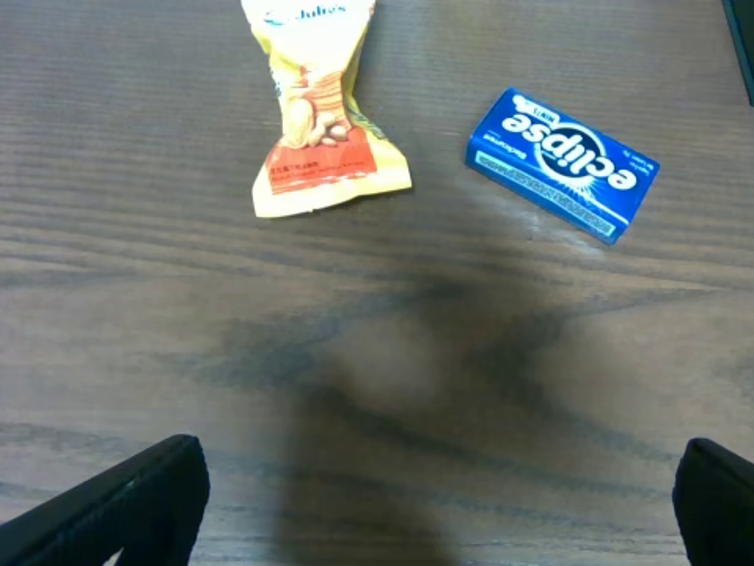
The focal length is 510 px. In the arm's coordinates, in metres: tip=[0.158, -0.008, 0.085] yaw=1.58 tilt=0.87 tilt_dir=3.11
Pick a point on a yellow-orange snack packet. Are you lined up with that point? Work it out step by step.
Yellow-orange snack packet: pixel (333, 162)
Spot straight below the gripper: (421, 484)
Offset right in the image ~ -0.039 m
Offset up in the image ~ 0.122 m
Image right, in the arm's axes = (cos(yaw), sin(yaw)) = (cos(1.58), sin(1.58)) = (-0.009, 1.000)
Image up, in the arm's axes = (-sin(yaw), cos(yaw)) = (-1.000, -0.009)
Move = offset right * image right + offset up * image up = -0.039 * (-0.009, 1.000) + 0.122 * (-1.000, -0.009) = (-0.122, -0.040) m
Target = tip + move = (0.158, -0.008) + (-0.122, -0.040) = (0.036, -0.048) m
Length of the move = sqrt((-0.122)**2 + (-0.040)**2) = 0.128 m
Lined up (within 0.02 m)? 0.128 >= 0.02, so no
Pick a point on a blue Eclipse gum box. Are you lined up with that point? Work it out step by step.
Blue Eclipse gum box: pixel (547, 156)
Spot straight below the gripper: (421, 484)
Offset right in the image ~ 0.050 m
Offset up in the image ~ 0.129 m
Image right, in the arm's axes = (cos(yaw), sin(yaw)) = (cos(1.58), sin(1.58)) = (-0.009, 1.000)
Image up, in the arm's axes = (-sin(yaw), cos(yaw)) = (-1.000, -0.009)
Move = offset right * image right + offset up * image up = 0.050 * (-0.009, 1.000) + 0.129 * (-1.000, -0.009) = (-0.129, 0.049) m
Target = tip + move = (0.158, -0.008) + (-0.129, 0.049) = (0.029, 0.041) m
Length of the move = sqrt((-0.129)**2 + 0.049**2) = 0.138 m
Lined up (within 0.02 m)? 0.138 >= 0.02, so no
